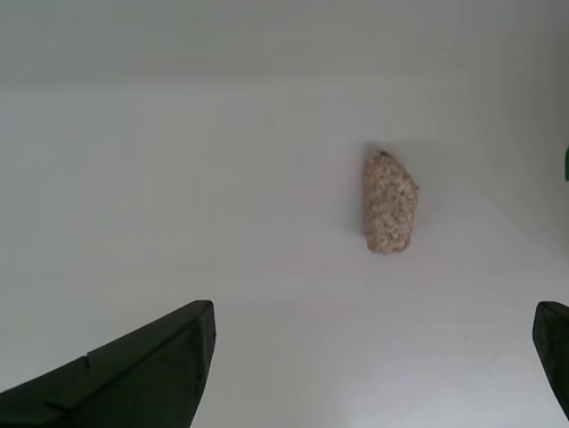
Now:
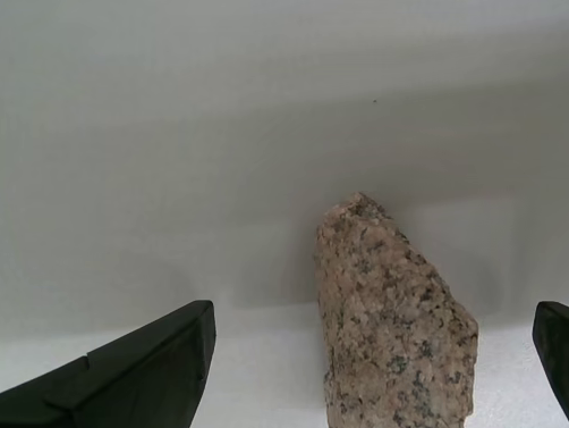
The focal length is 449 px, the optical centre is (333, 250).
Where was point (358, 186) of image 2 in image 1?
[382, 149]
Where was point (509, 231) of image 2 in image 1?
[437, 170]
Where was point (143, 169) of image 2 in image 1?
[303, 137]
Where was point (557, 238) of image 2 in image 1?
[455, 175]
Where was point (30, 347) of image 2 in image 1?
[250, 202]
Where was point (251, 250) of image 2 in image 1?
[340, 170]
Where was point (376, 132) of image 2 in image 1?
[390, 130]
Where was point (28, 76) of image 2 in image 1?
[265, 100]
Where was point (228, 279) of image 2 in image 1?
[330, 181]
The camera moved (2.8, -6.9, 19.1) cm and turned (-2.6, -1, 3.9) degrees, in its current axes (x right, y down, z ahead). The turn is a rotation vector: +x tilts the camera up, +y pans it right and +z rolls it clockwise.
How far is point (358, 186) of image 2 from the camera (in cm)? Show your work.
In image 1: (382, 149)
Lens distortion: small
With the camera's turn undone = (382, 149) rotated by (2.6, 1, -3.9) degrees = (383, 124)
Parallax in y = 124 - 186 = -62 px
Pixels from centre = 124 - 250 = -126 px
Depth = (focal length * move down - pixels from centre * move ahead) / parallax = (449 * (-6.9) - (-126) * 19.1) / (-62) = (-3098.1 - (-2406.6)) / (-62) = -691.5 / (-62) = 11.2 cm
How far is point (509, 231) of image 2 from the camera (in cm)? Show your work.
In image 1: (437, 170)
Lens distortion: small
With the camera's turn undone = (437, 170) rotated by (2.6, 1, -3.9) degrees = (440, 141)
Parallax in y = 141 - 231 = -90 px
Pixels from centre = 141 - 250 = -109 px
Depth = (focal length * move down - pixels from centre * move ahead) / parallax = (449 * (-6.9) - (-109) * 19.1) / (-90) = (-3098.1 - (-2081.9)) / (-90) = -1016.2 / (-90) = 11.3 cm
